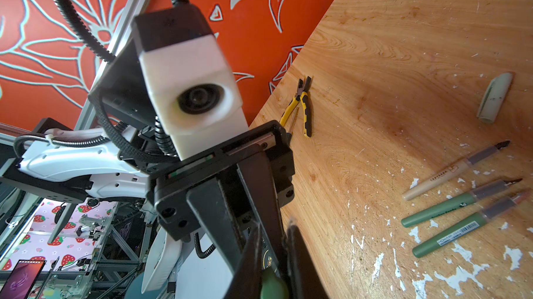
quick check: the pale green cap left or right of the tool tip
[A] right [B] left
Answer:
A
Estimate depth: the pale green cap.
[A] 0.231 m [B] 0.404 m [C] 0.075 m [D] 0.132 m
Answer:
A
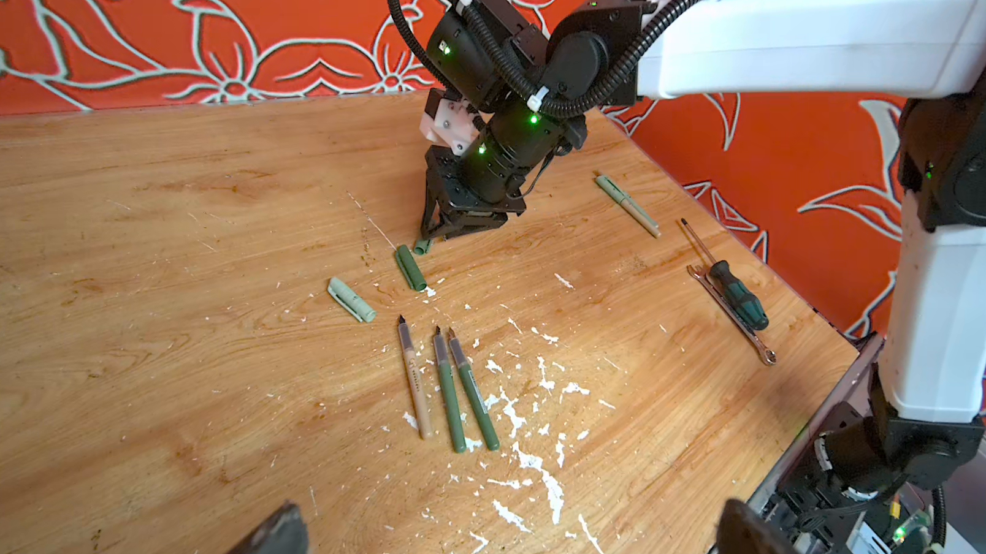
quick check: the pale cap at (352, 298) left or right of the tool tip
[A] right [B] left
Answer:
B
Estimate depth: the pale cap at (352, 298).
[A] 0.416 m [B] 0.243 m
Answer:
A
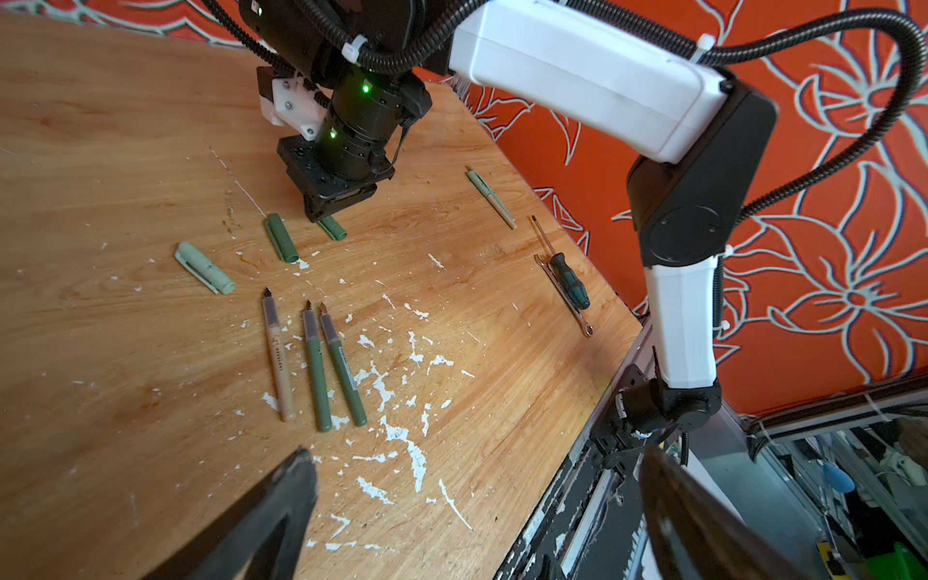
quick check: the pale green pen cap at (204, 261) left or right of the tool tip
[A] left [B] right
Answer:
A
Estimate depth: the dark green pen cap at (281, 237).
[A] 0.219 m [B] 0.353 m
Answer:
B
